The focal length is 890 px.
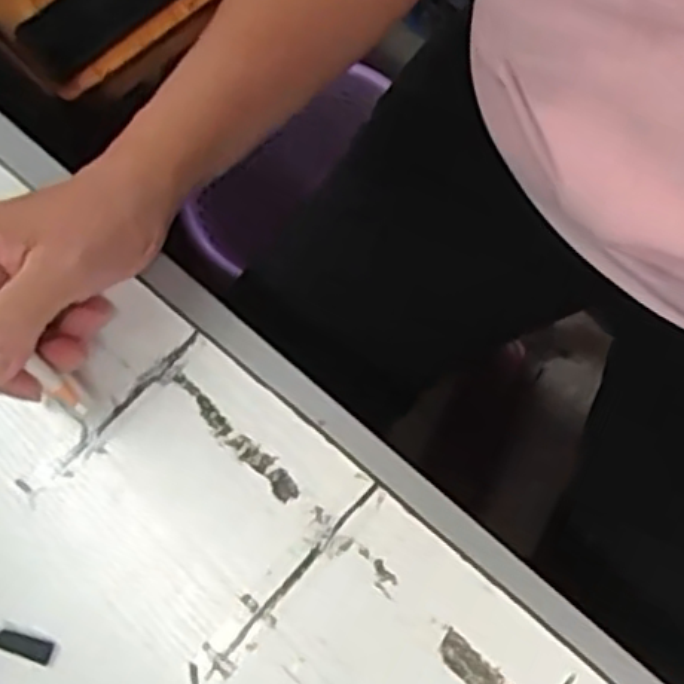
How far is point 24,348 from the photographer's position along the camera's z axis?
382 mm

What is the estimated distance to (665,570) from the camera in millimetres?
499

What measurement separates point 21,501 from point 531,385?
769 millimetres

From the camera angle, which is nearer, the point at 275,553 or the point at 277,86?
the point at 275,553

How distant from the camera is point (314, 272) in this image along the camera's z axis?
59.0cm

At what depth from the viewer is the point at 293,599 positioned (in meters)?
0.396

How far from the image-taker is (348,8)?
45.3 centimetres

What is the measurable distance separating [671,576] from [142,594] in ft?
0.943

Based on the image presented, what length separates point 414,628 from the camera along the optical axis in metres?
0.383

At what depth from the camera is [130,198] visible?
1.355 ft

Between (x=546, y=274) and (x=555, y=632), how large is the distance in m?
0.274

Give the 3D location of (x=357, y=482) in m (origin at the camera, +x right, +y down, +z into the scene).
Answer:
(0.008, 0.062, 0.404)

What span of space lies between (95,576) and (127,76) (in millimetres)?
593

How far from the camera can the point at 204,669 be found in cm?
39.4

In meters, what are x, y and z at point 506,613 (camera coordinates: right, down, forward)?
(0.071, 0.115, 0.379)

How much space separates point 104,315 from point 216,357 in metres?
0.055

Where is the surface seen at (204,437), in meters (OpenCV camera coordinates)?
(-0.061, 0.043, 0.425)

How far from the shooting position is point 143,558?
0.415 meters

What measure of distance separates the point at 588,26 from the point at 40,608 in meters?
0.334
